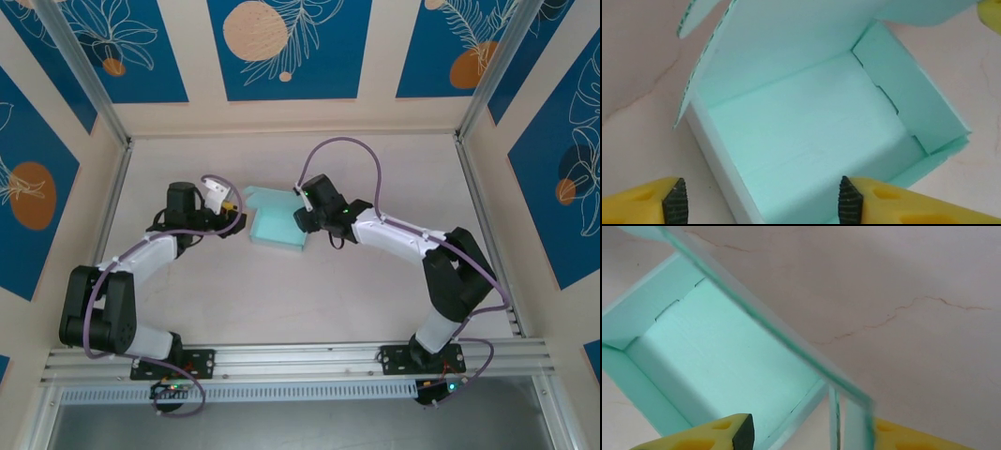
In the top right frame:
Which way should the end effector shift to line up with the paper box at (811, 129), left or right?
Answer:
right
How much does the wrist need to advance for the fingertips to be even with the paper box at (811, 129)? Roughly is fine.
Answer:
around 13 cm
